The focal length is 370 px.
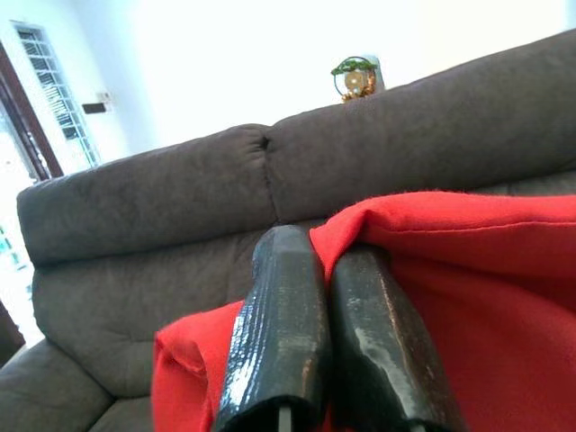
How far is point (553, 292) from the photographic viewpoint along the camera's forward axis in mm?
85

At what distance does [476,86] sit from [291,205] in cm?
38.0

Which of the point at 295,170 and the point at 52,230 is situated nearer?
the point at 295,170

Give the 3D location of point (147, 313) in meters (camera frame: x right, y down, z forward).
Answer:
(-0.319, 0.214, 0.802)

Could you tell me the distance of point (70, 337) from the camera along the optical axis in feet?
2.771

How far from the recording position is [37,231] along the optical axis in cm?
86.3

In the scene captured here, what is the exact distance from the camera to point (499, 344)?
0.292 feet

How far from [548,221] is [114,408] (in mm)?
969

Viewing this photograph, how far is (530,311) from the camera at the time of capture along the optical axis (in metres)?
0.085

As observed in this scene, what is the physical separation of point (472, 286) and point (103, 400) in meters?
0.971

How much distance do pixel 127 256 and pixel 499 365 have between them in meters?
0.857

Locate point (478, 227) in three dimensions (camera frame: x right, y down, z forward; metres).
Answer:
(0.038, 0.002, 0.075)

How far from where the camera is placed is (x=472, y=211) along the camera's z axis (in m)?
0.078

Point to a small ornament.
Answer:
(355, 76)

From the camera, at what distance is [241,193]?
0.733m

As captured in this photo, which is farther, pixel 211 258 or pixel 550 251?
pixel 211 258

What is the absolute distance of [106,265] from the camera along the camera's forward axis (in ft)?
2.760

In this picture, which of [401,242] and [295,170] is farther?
[295,170]
